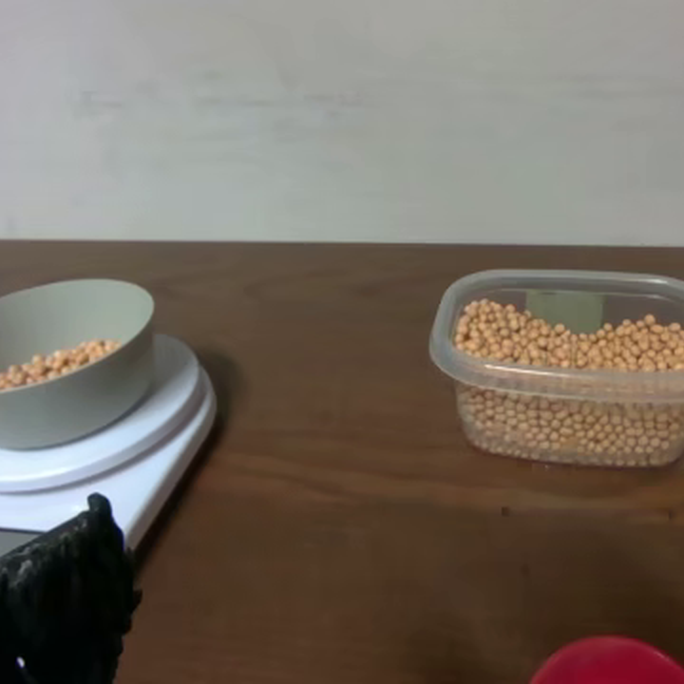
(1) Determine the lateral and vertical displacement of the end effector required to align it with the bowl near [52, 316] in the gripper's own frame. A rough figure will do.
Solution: It's 23 centimetres to the left and 7 centimetres down.
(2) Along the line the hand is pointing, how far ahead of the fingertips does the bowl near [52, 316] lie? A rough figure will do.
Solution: The bowl near [52, 316] is 27 centimetres ahead.
